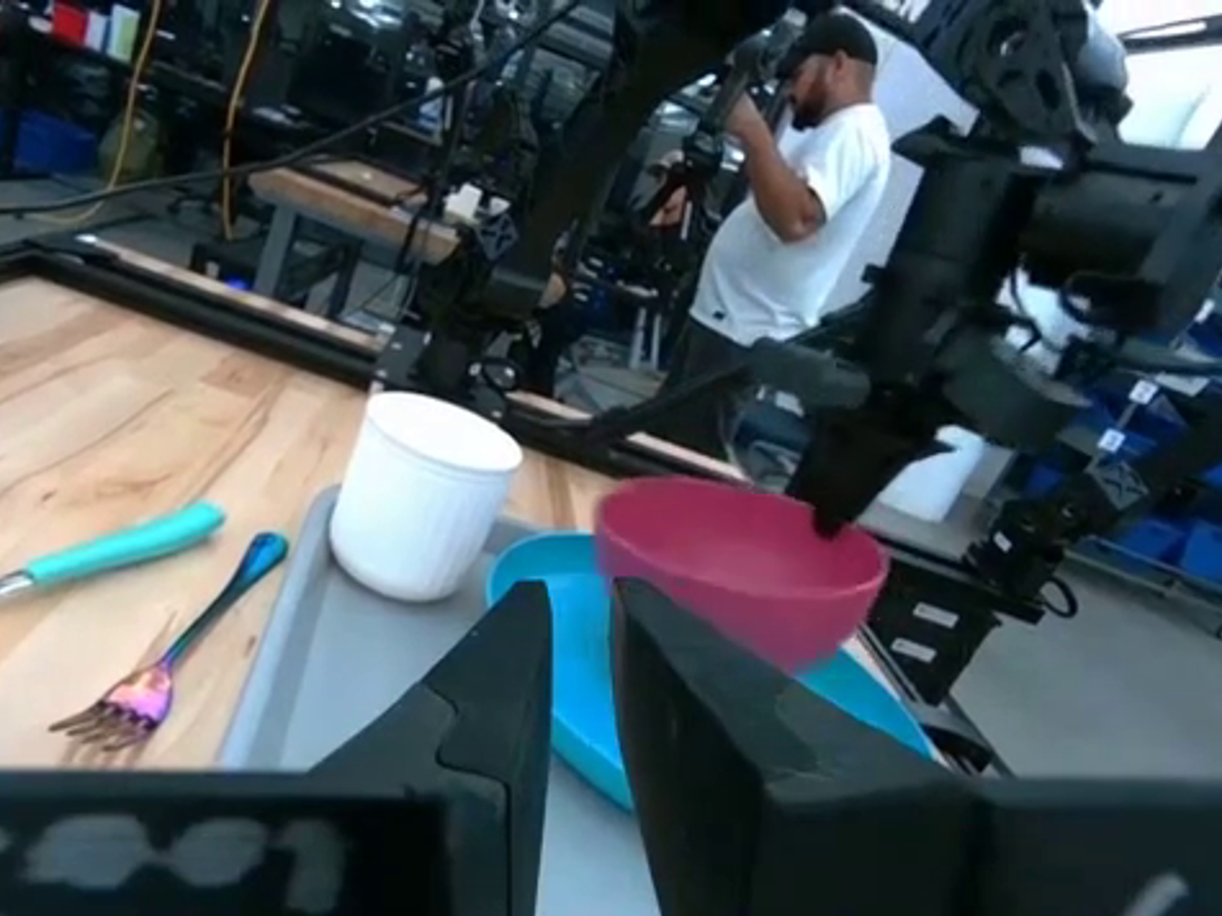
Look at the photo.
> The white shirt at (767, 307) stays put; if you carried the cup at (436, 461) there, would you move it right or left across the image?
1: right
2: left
1
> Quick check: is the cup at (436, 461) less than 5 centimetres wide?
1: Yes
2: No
2
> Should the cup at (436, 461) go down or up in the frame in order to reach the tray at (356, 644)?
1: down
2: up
1
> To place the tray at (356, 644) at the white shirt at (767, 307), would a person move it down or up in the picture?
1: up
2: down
1
